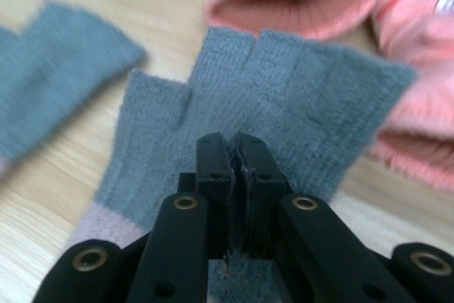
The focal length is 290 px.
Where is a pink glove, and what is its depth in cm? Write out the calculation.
Location: (315, 12)
Opposite edges: (205, 13), (368, 13)
Size in the image = 368 - 205 = 163 px
Actual size ≈ 9.3 cm
Depth = focal length * actual size / size in the image = 290 * 9.3 / 163 = 16.5 cm
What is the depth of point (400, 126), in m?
0.12
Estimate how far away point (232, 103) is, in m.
0.10
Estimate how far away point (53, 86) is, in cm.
16.9
